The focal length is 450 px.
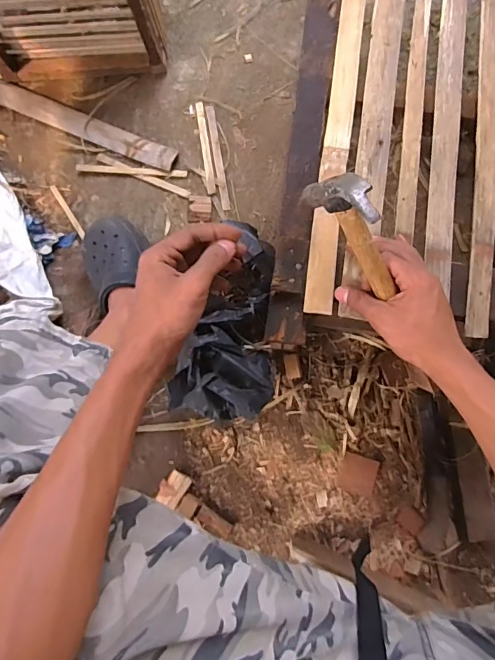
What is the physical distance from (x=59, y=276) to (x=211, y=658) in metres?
0.656

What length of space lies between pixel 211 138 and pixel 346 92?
1.395 feet

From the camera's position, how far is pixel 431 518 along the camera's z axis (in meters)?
0.781

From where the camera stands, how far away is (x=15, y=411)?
17.91 inches

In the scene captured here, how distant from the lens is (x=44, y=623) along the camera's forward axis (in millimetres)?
306

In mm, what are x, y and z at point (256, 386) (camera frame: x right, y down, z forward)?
(21, 80, 714)

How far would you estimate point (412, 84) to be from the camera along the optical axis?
0.467 metres

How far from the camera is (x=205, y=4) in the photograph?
2.857 feet

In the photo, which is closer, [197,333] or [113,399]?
[113,399]

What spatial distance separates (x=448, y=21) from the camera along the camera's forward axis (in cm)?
46.6

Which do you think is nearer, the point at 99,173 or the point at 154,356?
the point at 154,356

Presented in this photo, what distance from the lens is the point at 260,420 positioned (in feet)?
2.694

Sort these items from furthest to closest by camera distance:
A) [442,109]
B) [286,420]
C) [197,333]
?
[286,420]
[197,333]
[442,109]

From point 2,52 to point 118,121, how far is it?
0.228 metres

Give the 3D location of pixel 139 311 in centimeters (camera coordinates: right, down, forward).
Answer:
(-8.4, -1.9, 38.3)

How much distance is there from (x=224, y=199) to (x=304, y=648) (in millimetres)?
669

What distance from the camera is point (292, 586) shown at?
0.459 metres

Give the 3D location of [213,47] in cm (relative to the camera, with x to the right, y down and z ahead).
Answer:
(-6.6, -57.5, 86.0)

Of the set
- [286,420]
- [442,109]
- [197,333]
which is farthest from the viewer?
[286,420]

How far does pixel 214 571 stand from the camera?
434mm

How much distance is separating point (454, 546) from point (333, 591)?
1.397 feet

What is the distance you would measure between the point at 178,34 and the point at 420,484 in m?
0.973

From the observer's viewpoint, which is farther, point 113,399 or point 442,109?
point 442,109
